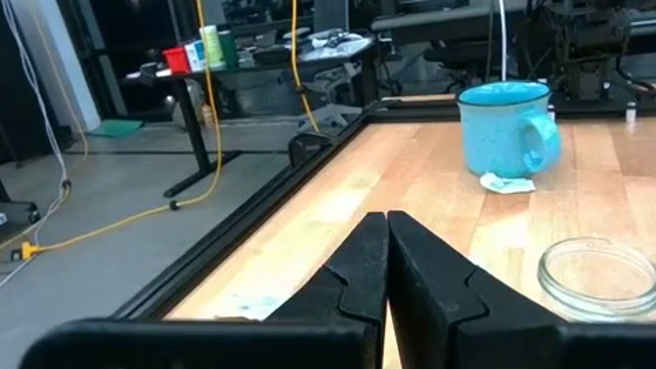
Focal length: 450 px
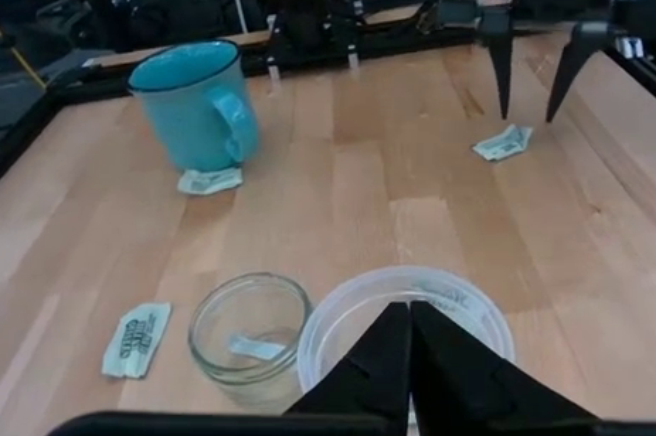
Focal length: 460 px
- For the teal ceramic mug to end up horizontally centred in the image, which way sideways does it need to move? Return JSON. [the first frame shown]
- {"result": "left"}
